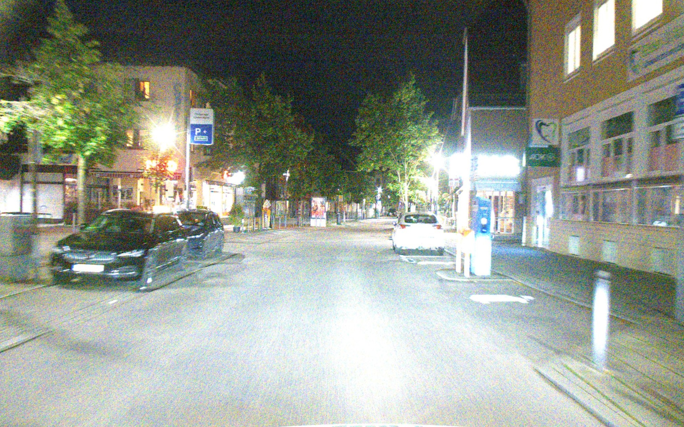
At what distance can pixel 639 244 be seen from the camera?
1491cm

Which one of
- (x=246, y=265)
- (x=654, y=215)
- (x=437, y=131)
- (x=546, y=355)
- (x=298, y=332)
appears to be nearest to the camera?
(x=546, y=355)

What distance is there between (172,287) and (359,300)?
157 inches

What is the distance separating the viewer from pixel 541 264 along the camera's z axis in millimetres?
15909

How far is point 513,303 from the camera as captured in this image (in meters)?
9.59

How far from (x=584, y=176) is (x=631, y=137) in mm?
3193

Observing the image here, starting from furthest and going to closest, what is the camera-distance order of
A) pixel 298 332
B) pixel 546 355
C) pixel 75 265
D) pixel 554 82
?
pixel 554 82 > pixel 75 265 > pixel 298 332 > pixel 546 355

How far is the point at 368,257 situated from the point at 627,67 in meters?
9.32

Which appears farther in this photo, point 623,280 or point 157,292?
point 623,280

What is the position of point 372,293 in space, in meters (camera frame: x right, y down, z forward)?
(0.57, 1.41, 10.70)

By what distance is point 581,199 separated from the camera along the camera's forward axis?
61.1 ft

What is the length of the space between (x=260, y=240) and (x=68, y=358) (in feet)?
75.2

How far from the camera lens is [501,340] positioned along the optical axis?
686cm

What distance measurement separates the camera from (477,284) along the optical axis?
12.2m

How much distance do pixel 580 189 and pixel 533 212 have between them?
18.7 ft

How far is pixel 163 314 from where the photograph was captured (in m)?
8.59

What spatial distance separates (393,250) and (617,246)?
26.7 ft

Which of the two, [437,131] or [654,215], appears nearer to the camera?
[654,215]

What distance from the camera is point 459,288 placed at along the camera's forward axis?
11.6 metres

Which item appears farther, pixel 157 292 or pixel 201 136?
pixel 201 136

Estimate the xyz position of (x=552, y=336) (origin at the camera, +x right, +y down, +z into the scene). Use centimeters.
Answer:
(258, 144, 709)

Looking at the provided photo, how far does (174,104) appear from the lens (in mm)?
37538

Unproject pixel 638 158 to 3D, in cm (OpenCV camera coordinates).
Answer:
(774, -137, 1502)
